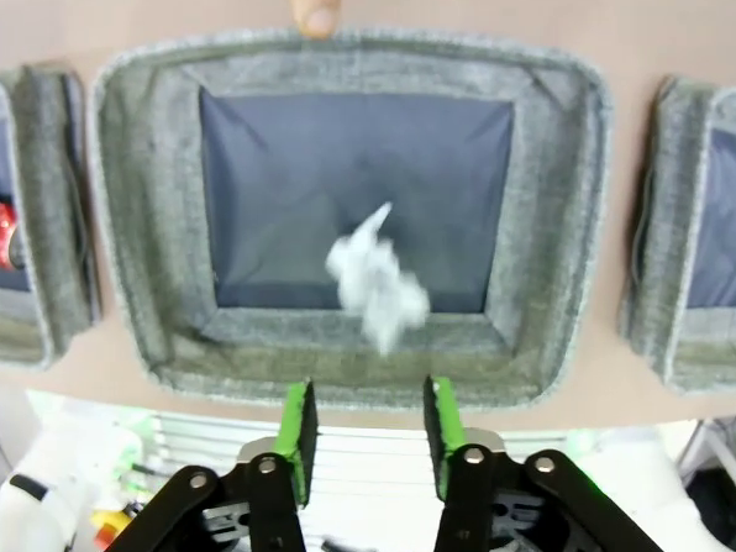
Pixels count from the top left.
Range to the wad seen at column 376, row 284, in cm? Depth: 31.6 centimeters.
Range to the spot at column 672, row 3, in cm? Depth: 23.9 centimeters.
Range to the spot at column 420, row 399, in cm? Depth: 28.6 centimeters.
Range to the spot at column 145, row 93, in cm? Depth: 24.4 centimeters.
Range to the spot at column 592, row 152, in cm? Depth: 22.6 centimeters.
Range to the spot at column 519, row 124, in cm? Depth: 27.5 centimeters.
